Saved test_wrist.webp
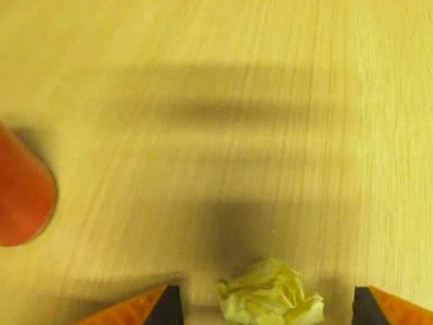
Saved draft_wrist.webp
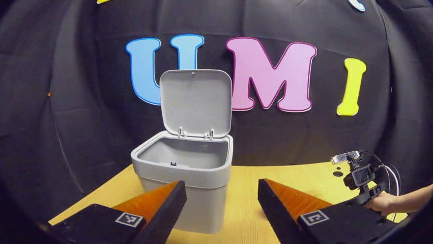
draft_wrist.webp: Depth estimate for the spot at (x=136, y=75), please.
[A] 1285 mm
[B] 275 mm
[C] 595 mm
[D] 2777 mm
[C] 595 mm
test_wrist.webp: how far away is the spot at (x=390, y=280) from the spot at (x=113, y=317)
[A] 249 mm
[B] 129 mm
[B] 129 mm
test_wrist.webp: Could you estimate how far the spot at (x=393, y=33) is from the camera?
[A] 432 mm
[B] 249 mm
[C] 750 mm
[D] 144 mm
[B] 249 mm
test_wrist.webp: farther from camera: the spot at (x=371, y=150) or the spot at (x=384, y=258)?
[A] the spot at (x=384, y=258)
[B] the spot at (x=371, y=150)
[B] the spot at (x=371, y=150)
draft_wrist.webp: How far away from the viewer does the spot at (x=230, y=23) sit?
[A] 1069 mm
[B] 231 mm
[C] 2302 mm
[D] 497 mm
[D] 497 mm
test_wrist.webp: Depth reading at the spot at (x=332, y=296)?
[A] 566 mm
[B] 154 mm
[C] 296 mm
[B] 154 mm
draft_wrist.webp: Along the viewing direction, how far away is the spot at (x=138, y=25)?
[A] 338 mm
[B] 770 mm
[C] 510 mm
[C] 510 mm
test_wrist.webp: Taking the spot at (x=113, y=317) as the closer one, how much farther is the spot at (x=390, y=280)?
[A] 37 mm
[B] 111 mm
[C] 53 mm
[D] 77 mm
[A] 37 mm
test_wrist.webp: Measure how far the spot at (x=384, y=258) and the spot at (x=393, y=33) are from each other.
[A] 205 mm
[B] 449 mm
[A] 205 mm
